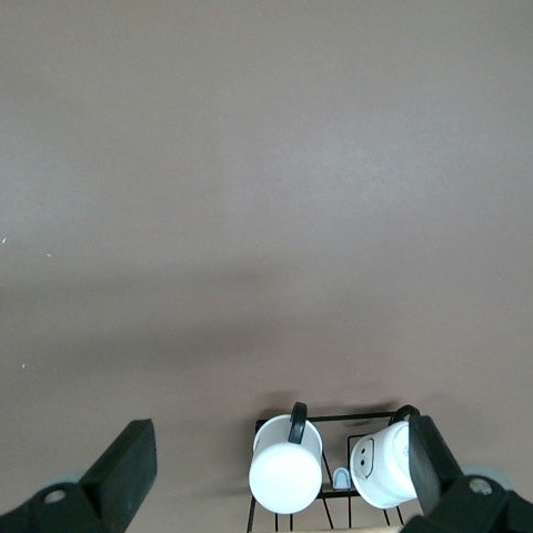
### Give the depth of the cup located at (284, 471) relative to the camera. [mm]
503 mm

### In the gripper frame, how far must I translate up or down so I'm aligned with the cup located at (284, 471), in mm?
down 217 mm

